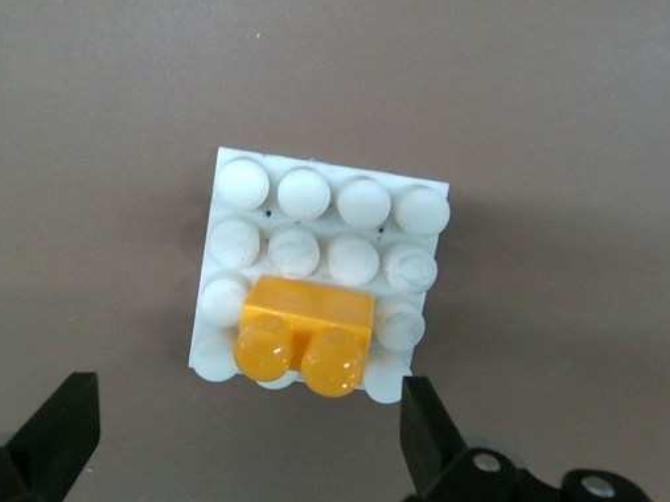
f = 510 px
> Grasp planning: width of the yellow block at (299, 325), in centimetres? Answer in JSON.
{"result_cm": 6.2}
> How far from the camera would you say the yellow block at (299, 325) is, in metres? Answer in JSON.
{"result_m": 0.244}
